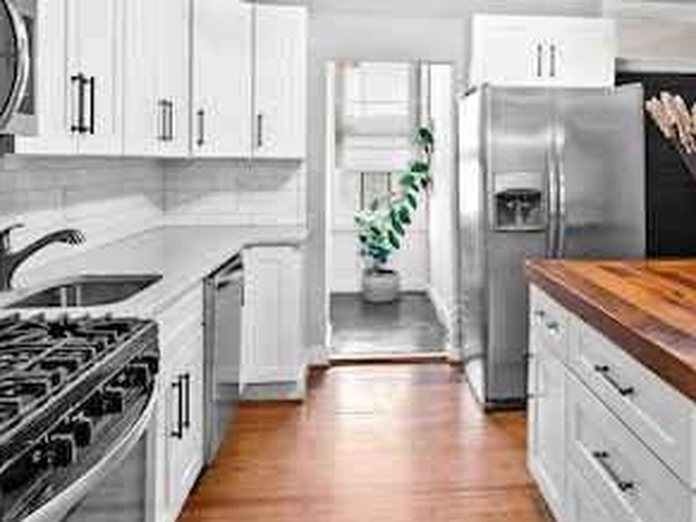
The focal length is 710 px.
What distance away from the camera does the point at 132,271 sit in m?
2.92

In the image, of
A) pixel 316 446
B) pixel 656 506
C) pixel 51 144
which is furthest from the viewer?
pixel 316 446

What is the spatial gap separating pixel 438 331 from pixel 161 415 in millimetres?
3377

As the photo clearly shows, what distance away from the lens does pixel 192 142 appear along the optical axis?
3948 millimetres

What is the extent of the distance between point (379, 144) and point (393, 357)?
2.37 metres

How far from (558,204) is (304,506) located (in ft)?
6.55

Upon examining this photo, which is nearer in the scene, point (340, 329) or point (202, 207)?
point (202, 207)

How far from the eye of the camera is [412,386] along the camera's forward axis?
4.37m

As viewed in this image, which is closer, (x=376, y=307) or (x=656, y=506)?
(x=656, y=506)

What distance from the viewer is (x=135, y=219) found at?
162 inches

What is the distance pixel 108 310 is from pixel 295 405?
2090 mm

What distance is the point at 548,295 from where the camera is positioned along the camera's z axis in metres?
2.52

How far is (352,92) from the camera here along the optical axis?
21.1ft

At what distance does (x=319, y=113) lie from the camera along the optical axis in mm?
4602

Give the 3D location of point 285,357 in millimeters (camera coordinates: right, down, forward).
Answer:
(-318, 510, 4063)

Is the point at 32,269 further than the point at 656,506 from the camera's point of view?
Yes

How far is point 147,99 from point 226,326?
1.09m

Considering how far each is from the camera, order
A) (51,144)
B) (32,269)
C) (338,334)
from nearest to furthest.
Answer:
1. (51,144)
2. (32,269)
3. (338,334)

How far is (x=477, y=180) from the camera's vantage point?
3.94 metres

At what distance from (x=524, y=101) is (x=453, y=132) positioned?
1139 mm

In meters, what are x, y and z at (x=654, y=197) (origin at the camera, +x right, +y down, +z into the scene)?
(2.06, -0.42, 4.56)

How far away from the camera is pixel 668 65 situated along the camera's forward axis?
456 cm

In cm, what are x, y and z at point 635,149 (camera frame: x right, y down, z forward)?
(163, -62, 382)
